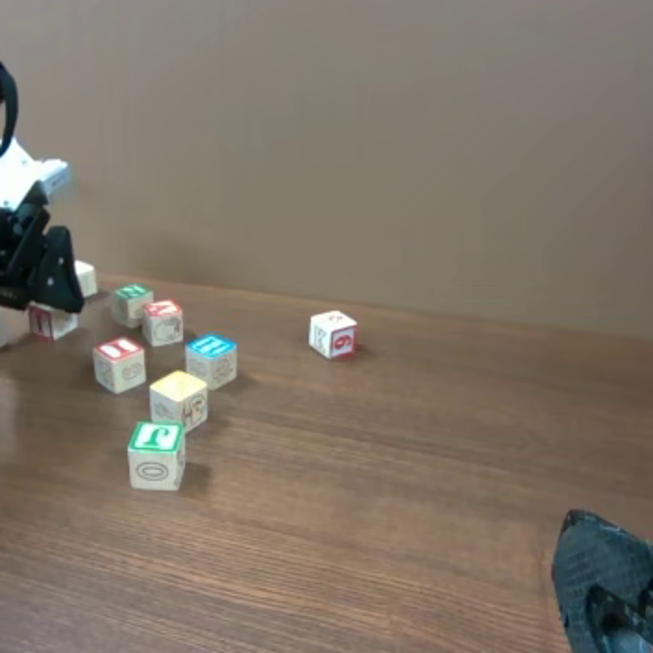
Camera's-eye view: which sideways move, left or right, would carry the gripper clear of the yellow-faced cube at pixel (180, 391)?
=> right
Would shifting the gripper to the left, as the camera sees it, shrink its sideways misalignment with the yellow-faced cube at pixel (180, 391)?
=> yes
